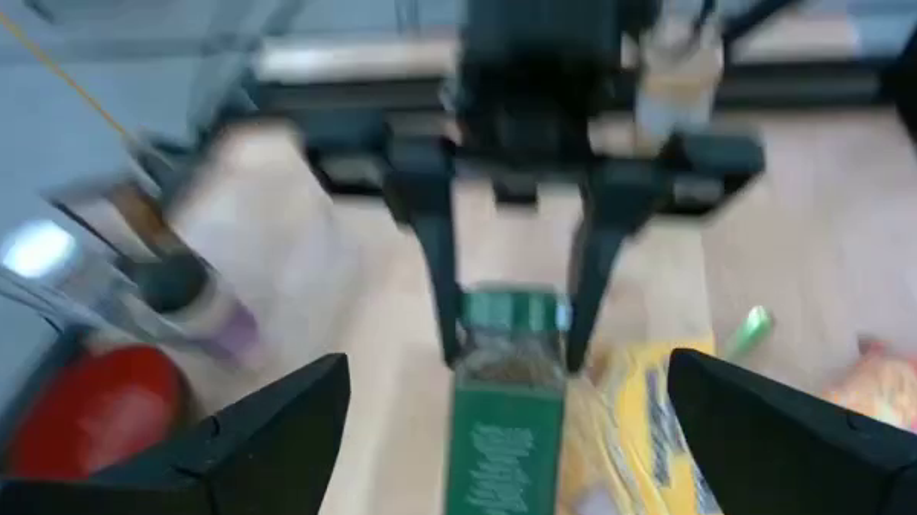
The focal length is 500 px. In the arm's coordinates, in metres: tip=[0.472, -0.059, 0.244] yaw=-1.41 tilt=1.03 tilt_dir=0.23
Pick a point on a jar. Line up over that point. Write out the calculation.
Jar: at (500, 443)
Going straight down, the gripper lands at: (517, 483)
Error right in the picture: about -0.005 m
Error up in the picture: about 0.012 m
Picture right, in the arm's axes = (cos(yaw), sin(yaw)) = (cos(-1.41), sin(-1.41)) = (0.160, -0.987)
Picture up, in the arm's axes = (-sin(yaw), cos(yaw)) = (0.987, 0.160)
Move = error right * picture right + error up * picture up = -0.005 * (0.160, -0.987) + 0.012 * (0.987, 0.160) = (0.011, 0.007) m
Goal = tip + move = (0.472, -0.059) + (0.011, 0.007) = (0.483, -0.052) m
Length of the move = sqrt(0.011^2 + 0.007^2) = 0.013 m
Lined up to begin with (within 0.02 m)? 0.013 < 0.02, so yes
